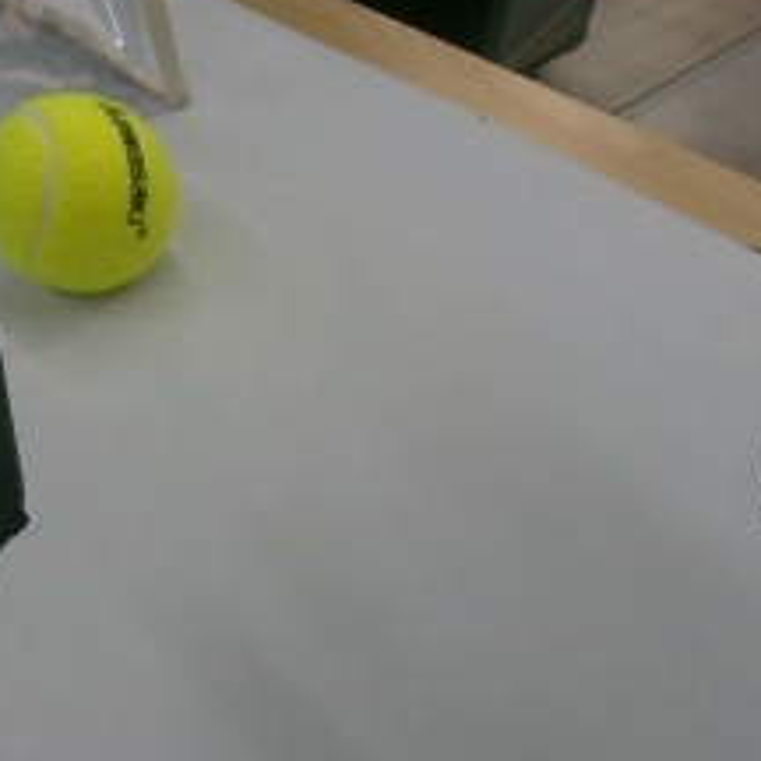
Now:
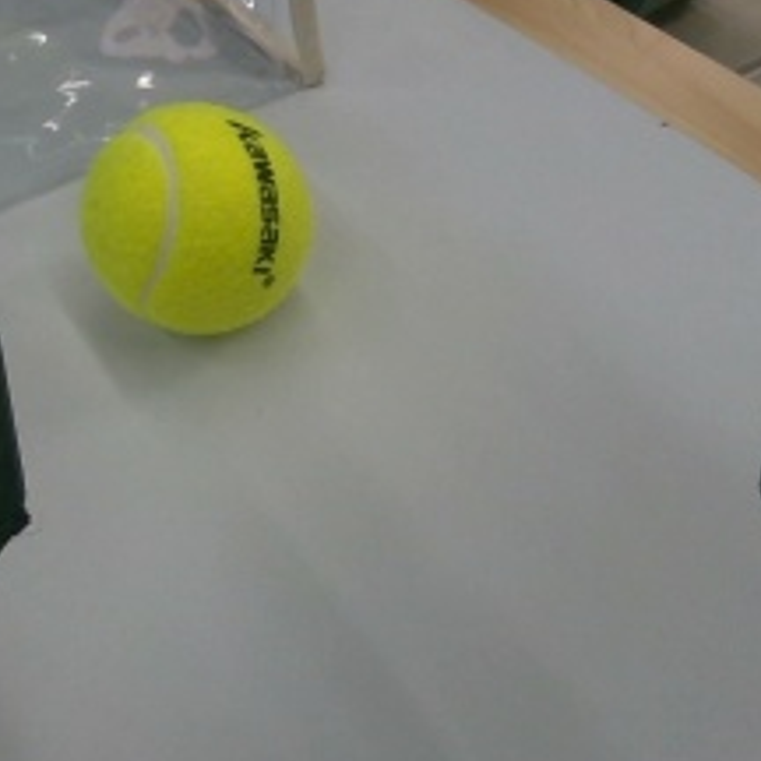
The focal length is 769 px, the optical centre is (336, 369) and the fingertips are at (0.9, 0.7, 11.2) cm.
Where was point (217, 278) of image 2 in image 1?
[97, 227]
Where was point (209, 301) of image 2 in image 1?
[92, 249]
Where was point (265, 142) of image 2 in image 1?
[130, 117]
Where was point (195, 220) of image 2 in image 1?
[73, 176]
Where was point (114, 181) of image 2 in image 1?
[0, 152]
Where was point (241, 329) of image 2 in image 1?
[123, 286]
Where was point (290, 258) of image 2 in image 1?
[159, 213]
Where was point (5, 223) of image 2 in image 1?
out of view
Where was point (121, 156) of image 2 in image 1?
[5, 133]
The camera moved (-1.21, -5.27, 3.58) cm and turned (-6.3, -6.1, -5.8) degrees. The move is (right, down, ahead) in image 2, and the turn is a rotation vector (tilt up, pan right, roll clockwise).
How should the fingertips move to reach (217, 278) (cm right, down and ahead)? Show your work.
In image 1: (97, 227)
Lens distortion: small
Corrected for the turn = (97, 227) rotated by (6.3, 6.1, 5.8) degrees = (198, 123)
Parallax in y = 123 − 278 = -155 px
Pixels from centre = 123 − 369 = -246 px
Depth = (focal length × move down − pixels from centre × move ahead) ÷ parallax = (769 × (-5.27) − (-246) × 3.58) ÷ (-155) = (-4052.63 − (-880.68)) ÷ (-155) = -3171.95 ÷ (-155) = 20.5 cm
Right of the camera = (x − centre x) × depth ÷ focal length = (217 − 336) × 20.5 ÷ 769 = -3.2 cm
Down from the camera = (y − centre y) × depth ÷ focal length = (278 − 369) × 20.5 ÷ 769 = -2.4 cm
Offset = (right, down, depth) − fingertips = (-3.2, -2.4, 20.5) − (0.9, 0.7, 11.2) = (-4.1, -3.1, 9.3) cm
Is that point where the fingertips would close? no
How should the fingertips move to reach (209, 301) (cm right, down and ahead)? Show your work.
In image 1: (92, 249)
Lens distortion: small
Corrected for the turn = (92, 249) rotated by (6.3, 6.1, 5.8) degrees = (192, 145)
Parallax in y = 145 − 301 = -156 px
Pixels from centre = 145 − 369 = -224 px
Depth = (focal length × move down − pixels from centre × move ahead) ÷ parallax = (769 × (-5.27) − (-224) × 3.58) ÷ (-156) = (-4052.63 − (-801.92)) ÷ (-156) = -3250.71 ÷ (-156) = 20.8 cm
Right of the camera = (x − centre x) × depth ÷ focal length = (209 − 336) × 20.8 ÷ 769 = -3.4 cm
Down from the camera = (y − centre y) × depth ÷ focal length = (301 − 369) × 20.8 ÷ 769 = -1.8 cm
Offset = (right, down, depth) − fingertips = (-3.4, -1.8, 20.8) − (0.9, 0.7, 11.2) = (-4.3, -2.5, 9.6) cm
Is that point where the fingertips would close? no
